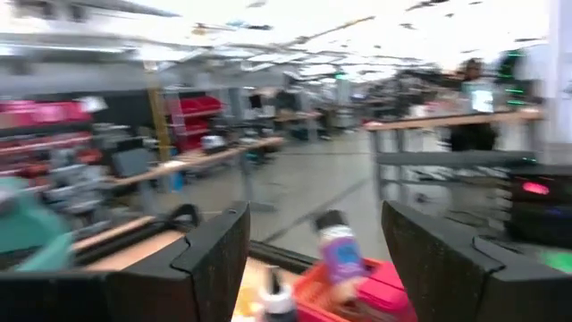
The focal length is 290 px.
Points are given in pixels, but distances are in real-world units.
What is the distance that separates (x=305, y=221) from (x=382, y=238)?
2.545ft

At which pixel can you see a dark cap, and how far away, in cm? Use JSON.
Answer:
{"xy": [332, 220], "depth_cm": 37.8}

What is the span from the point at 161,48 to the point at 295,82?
95.92 inches

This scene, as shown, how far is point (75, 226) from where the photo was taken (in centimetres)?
189.1

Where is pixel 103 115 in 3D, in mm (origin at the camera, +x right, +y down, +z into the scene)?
(-2722, -685, 4235)

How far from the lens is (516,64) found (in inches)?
86.83

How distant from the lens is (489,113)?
6.839 feet

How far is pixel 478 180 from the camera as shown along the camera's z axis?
2359 millimetres

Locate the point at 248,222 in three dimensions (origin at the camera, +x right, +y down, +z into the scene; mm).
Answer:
(-13, 20, 98)

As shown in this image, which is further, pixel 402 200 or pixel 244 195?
pixel 244 195

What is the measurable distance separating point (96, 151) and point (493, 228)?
9.498 ft

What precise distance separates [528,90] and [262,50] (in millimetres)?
4200

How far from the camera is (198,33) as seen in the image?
15.839 feet

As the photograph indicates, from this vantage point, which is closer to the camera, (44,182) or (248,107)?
(44,182)

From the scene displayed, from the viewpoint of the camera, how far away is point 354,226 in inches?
97.58

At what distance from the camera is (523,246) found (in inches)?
71.59

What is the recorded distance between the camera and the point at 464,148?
235.7cm

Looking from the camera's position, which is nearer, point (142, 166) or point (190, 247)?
point (190, 247)
